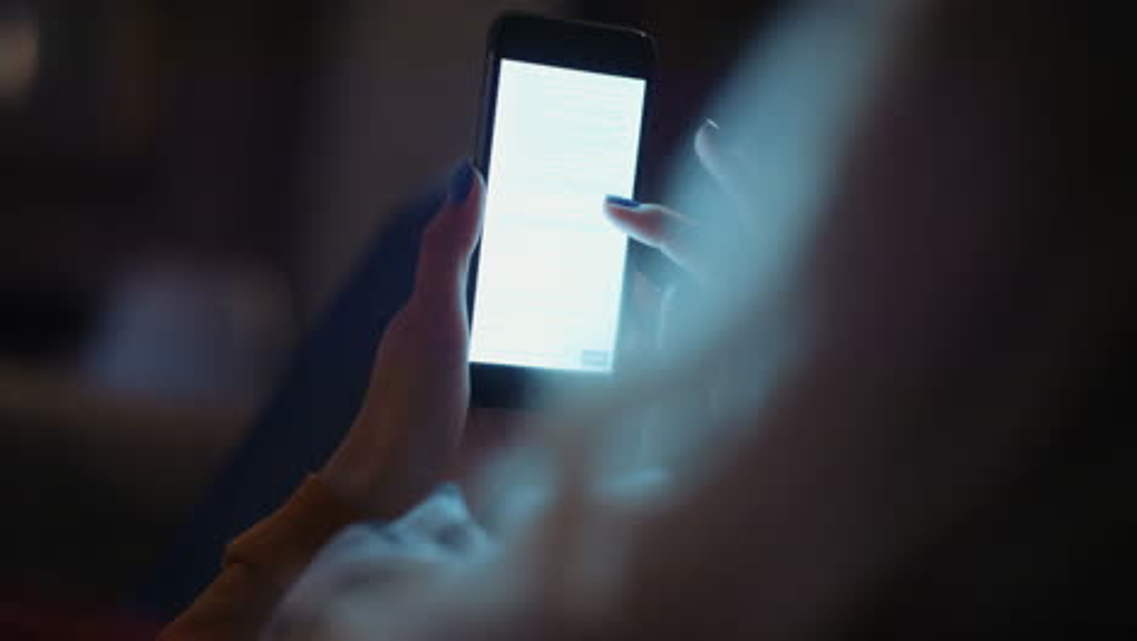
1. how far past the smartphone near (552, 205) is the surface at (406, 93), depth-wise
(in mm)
99
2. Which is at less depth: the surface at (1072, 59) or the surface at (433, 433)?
surface at (1072, 59)
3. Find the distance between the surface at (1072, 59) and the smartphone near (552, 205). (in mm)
207
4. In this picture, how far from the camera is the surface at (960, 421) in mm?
334
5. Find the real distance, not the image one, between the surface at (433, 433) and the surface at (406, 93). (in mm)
181
